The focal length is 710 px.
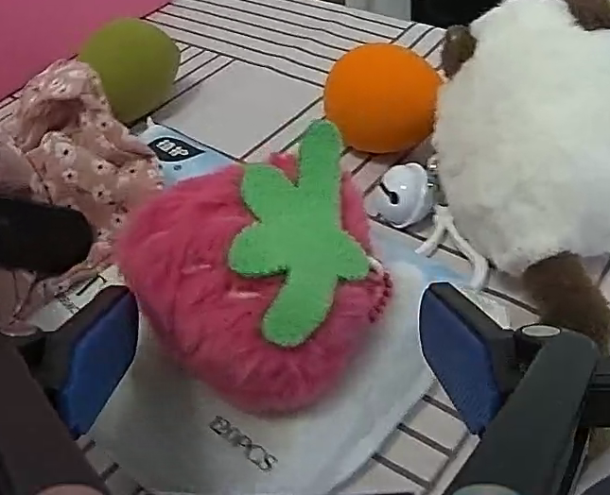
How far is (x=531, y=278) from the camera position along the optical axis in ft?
0.59

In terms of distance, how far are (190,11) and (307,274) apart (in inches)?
10.22

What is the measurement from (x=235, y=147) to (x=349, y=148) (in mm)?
43

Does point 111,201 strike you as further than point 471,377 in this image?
Yes

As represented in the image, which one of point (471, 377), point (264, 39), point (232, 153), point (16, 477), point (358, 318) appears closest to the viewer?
point (16, 477)

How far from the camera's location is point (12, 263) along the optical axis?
0.17 metres

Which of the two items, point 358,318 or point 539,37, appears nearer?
point 358,318

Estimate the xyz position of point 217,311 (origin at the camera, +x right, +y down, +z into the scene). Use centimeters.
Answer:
(-1.7, 1.3, 13.8)

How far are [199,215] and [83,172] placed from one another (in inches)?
2.38

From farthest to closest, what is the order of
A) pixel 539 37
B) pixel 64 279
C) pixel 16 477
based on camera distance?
pixel 64 279
pixel 539 37
pixel 16 477

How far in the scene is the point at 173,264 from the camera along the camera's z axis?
0.14 meters

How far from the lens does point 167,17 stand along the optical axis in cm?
35.5

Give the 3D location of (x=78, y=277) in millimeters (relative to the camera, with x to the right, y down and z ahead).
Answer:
(-65, 10, 197)

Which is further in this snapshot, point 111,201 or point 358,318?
point 111,201

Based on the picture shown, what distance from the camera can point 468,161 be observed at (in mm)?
186

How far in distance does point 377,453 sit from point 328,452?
2.0 cm

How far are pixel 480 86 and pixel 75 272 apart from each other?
0.12 m

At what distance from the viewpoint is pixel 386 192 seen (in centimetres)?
21.9

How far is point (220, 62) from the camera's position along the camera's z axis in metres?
0.31

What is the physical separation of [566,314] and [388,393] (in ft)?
0.16

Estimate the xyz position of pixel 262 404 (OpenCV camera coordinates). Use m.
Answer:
(-0.008, 0.032, 0.142)

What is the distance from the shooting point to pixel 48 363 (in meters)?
0.11

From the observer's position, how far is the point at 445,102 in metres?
0.20
